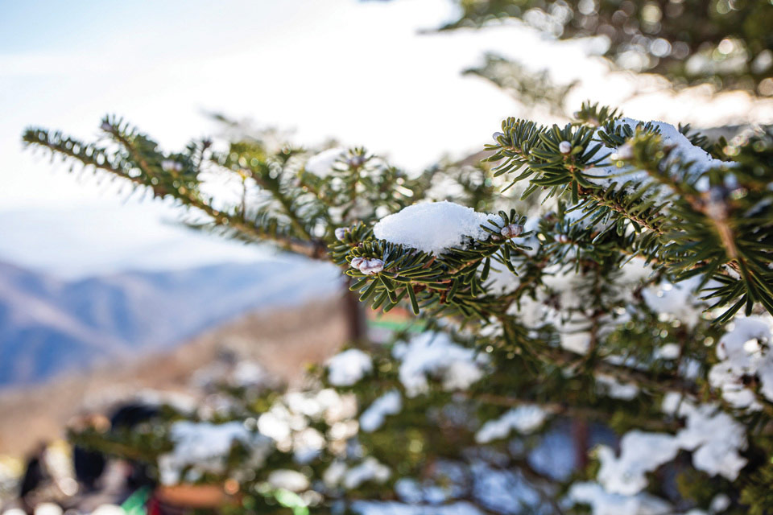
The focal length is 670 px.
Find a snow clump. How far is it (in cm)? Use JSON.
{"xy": [432, 226], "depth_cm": 35.5}
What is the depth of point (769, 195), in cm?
26.3
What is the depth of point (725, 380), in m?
0.452
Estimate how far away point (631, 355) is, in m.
0.517
